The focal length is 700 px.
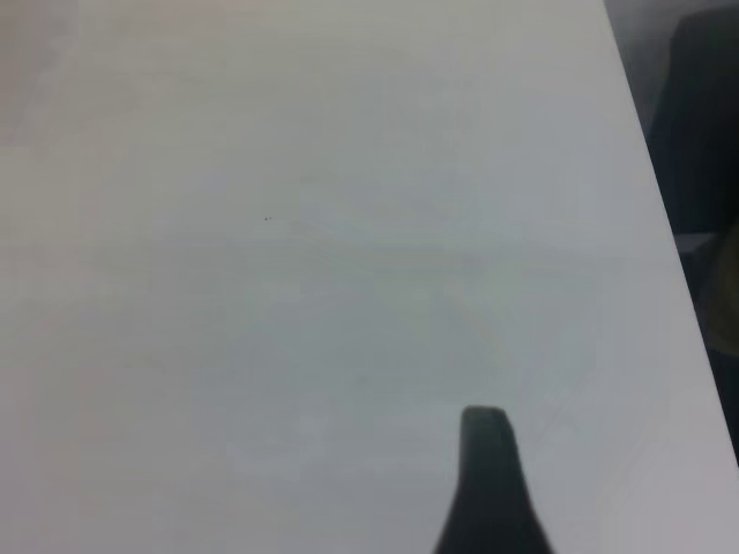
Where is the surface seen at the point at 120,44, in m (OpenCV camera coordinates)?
(-0.208, -0.205, 0.607)

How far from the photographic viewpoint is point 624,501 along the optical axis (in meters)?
0.427

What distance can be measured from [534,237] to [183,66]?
326 millimetres

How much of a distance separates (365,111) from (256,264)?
0.562 feet

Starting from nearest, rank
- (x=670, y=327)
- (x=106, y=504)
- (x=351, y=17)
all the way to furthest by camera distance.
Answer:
(x=106, y=504) → (x=670, y=327) → (x=351, y=17)

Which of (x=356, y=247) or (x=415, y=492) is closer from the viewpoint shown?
(x=415, y=492)

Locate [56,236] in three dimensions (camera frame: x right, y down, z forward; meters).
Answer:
(-0.219, -0.034, 0.505)

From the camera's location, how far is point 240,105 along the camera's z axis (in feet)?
1.900

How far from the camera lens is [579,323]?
0.488 m

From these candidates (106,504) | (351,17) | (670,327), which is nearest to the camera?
(106,504)

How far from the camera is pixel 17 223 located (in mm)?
509

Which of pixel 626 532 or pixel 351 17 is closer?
pixel 626 532

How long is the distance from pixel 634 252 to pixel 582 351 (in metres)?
0.096

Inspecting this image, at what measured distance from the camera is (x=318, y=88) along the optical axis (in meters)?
0.594

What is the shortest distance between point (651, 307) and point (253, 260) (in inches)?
11.15

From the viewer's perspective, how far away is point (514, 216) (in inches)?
21.00

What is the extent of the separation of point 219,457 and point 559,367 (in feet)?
0.747

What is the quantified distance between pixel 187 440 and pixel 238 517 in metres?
0.058

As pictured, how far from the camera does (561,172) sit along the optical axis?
55.8cm

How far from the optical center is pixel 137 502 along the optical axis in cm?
41.4

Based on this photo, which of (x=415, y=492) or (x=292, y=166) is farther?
(x=292, y=166)

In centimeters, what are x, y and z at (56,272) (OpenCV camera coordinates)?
(-21.2, -0.7, 48.9)

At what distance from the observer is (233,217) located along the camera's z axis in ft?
1.709
